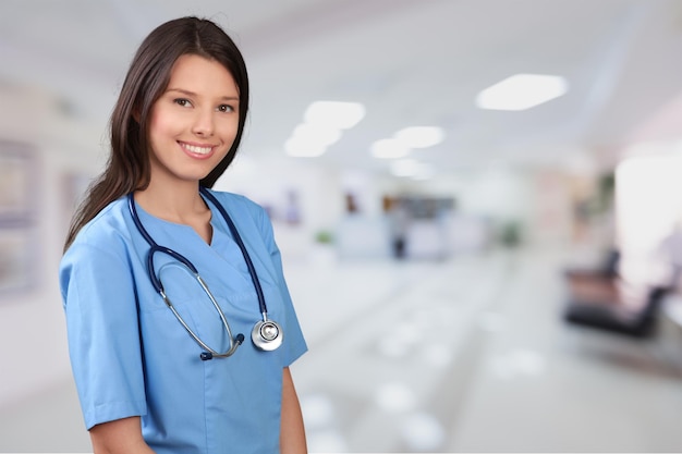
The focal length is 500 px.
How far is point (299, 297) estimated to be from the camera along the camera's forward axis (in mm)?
6793

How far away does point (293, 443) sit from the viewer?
918 mm

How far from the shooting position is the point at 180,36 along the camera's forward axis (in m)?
0.73

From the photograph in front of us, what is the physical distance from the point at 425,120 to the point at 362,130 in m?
0.84

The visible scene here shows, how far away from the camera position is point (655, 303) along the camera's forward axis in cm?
343

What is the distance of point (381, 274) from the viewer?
865 centimetres

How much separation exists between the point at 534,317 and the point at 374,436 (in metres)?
3.30

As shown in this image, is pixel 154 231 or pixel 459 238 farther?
pixel 459 238

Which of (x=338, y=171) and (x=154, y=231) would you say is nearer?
(x=154, y=231)

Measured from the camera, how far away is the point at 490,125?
737 cm

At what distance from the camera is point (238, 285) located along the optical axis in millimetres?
792

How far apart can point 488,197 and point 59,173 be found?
40.5 ft

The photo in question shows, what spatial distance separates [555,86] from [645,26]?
2543 millimetres

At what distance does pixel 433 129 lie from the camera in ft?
23.9

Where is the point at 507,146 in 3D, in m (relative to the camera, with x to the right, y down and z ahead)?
(3.19, -1.55, 9.54)

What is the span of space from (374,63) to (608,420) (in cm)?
250

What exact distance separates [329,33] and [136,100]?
2.22 meters

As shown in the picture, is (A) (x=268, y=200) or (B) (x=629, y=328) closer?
(B) (x=629, y=328)

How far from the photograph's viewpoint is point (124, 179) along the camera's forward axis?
2.51 ft

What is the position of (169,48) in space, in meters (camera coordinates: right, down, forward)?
(-0.25, -0.26, 0.72)

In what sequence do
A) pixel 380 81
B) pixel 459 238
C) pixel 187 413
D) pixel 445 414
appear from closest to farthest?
pixel 187 413 → pixel 445 414 → pixel 380 81 → pixel 459 238

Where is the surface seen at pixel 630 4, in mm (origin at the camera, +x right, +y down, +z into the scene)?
(1564, -1202, 2686)

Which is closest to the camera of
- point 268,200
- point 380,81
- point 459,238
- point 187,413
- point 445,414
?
point 187,413
